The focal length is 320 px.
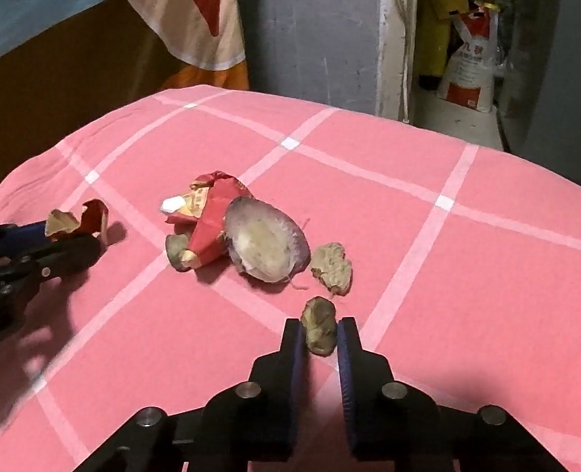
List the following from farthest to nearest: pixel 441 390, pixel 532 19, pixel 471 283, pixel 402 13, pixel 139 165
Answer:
pixel 532 19
pixel 402 13
pixel 139 165
pixel 471 283
pixel 441 390

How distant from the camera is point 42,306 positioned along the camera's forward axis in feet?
0.453

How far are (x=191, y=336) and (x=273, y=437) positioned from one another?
75 millimetres

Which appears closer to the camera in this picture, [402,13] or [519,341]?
[519,341]

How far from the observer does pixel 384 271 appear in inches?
5.50

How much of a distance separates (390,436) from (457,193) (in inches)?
5.74

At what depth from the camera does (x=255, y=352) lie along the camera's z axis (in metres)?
0.120

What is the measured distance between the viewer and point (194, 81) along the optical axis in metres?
0.415

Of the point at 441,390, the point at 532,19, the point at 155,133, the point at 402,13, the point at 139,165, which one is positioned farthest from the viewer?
the point at 532,19

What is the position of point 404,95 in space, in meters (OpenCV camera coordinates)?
(0.207, -0.263, 0.534)

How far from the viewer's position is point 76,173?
0.203 meters

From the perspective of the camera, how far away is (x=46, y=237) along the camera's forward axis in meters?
0.147

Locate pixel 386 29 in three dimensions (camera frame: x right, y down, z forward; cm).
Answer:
(15.7, -35.5, 45.4)

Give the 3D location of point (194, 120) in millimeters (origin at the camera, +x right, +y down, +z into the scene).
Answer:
(-75, -89, 232)

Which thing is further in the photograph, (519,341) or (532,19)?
(532,19)

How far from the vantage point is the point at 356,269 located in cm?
14.2

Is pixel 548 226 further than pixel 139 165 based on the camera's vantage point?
No

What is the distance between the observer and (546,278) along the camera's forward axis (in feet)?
0.369

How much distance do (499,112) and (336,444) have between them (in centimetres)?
141.4

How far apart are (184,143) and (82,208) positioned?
89 millimetres

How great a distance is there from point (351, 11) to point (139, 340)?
566 millimetres

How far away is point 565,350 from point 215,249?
15.5 cm

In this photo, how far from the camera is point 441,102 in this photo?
48.93 inches
